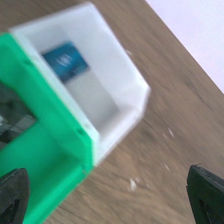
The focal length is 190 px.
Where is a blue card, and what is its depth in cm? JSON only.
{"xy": [65, 61], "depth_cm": 29.2}
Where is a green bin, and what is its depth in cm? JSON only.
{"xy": [47, 151], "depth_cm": 25.2}
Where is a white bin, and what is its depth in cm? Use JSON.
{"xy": [115, 84], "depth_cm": 30.2}
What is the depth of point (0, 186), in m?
0.07
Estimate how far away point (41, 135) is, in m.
0.25
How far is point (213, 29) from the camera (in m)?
0.42
